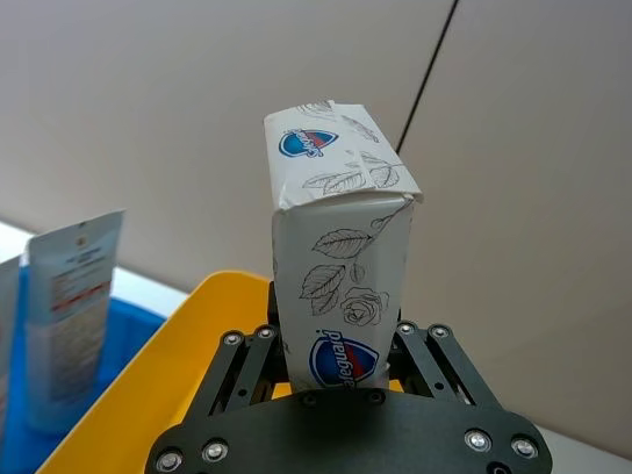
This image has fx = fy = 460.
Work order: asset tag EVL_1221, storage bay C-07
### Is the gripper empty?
No, it's holding something

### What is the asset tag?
EVL_1221

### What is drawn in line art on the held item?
Leaves and a rose

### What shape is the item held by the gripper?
A rectangular box

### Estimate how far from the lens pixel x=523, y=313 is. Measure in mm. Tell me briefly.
Approximately 488 mm.

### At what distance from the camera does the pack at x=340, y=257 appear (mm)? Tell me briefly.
Maybe 113 mm.

